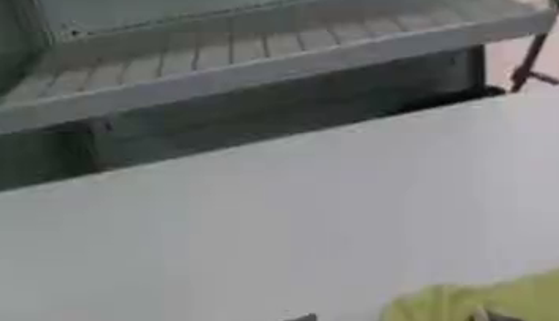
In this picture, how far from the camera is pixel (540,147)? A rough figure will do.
Pixel (540,147) is at a depth of 33 cm.
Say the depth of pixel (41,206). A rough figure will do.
Looking through the camera, pixel (41,206) is about 39 cm away.
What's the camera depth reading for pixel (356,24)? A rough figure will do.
By my estimate, pixel (356,24) is 95 cm from the camera.
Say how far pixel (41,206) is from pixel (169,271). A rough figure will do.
As the crow flies, pixel (41,206) to pixel (169,271) is 14 cm.
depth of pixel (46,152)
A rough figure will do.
The range from the camera to pixel (46,152) is 114 cm.
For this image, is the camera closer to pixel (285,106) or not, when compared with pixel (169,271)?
No
